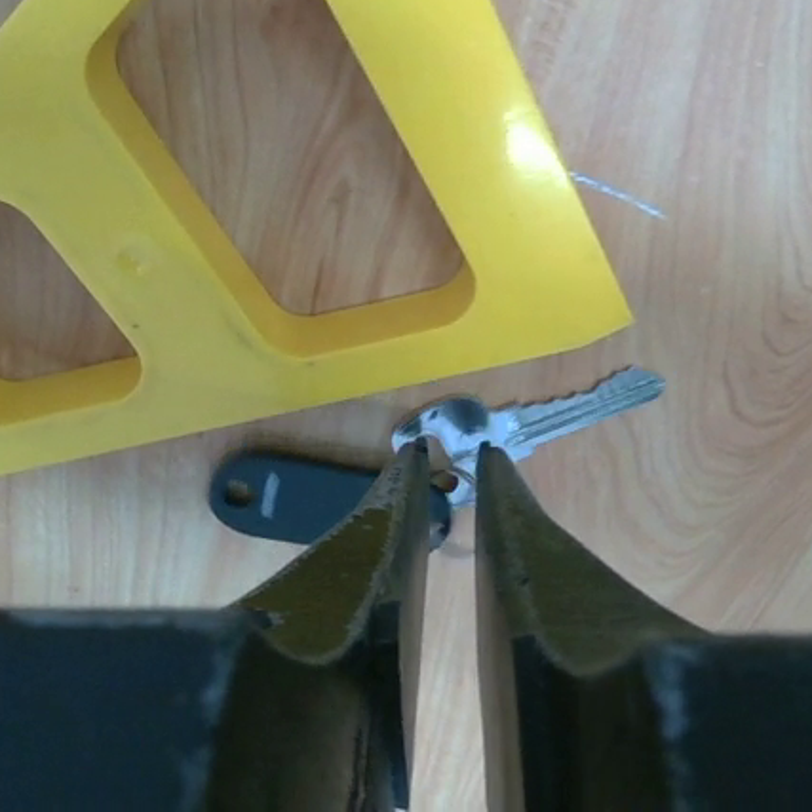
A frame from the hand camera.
**Question:** After turning this image a quarter turn clockwise, is the key at [514, 426] below or above the yellow triangular block at [38, 141]?
**Answer:** Below.

**Question:** If every pixel's x is replaced by the image width minus x, which side of the yellow triangular block at [38, 141] does the key at [514, 426] land on, left or right?
**Answer:** Left.

